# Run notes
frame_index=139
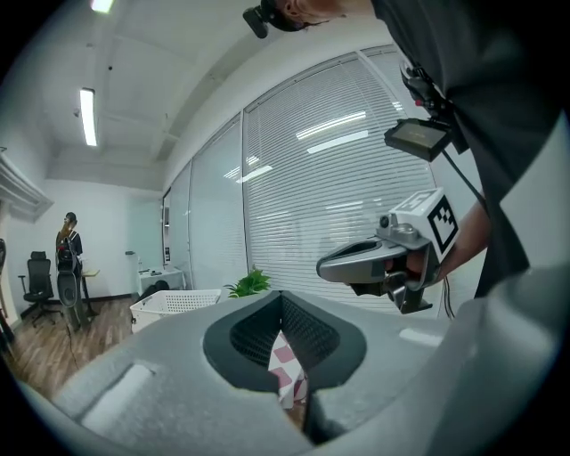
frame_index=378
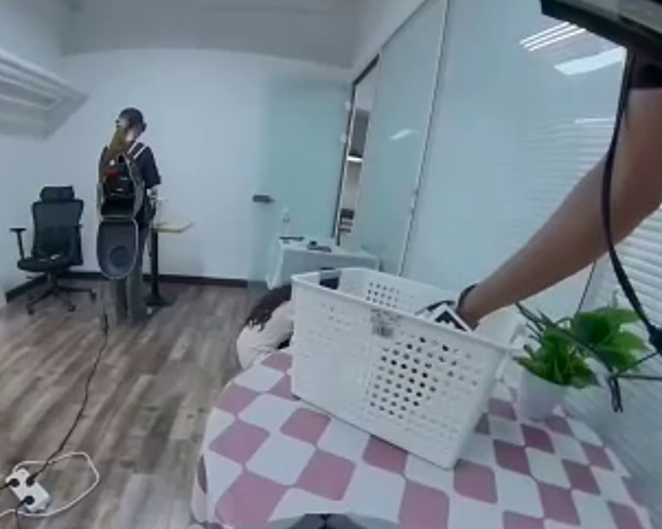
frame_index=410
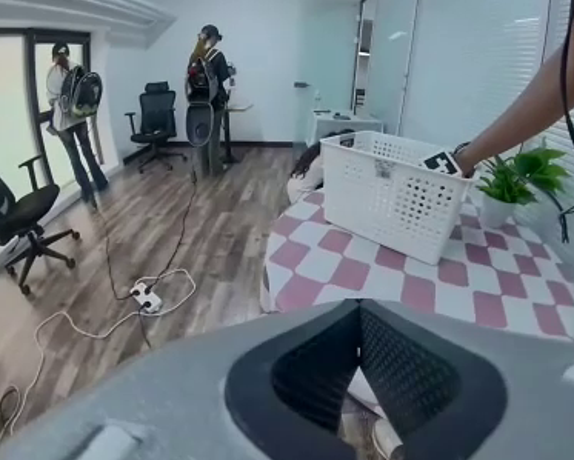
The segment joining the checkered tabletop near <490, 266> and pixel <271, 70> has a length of 375.5 cm.
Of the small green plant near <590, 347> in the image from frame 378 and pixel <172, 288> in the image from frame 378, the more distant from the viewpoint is pixel <172, 288> in the image from frame 378.
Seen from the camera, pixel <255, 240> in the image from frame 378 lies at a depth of 379.7 cm.
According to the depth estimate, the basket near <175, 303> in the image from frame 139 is 53.6 cm from the camera.
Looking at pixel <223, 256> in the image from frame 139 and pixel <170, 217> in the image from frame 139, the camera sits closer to pixel <223, 256> in the image from frame 139.
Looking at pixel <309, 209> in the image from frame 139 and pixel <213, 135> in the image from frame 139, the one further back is pixel <213, 135> in the image from frame 139.
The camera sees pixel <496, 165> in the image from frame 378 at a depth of 114.9 cm.
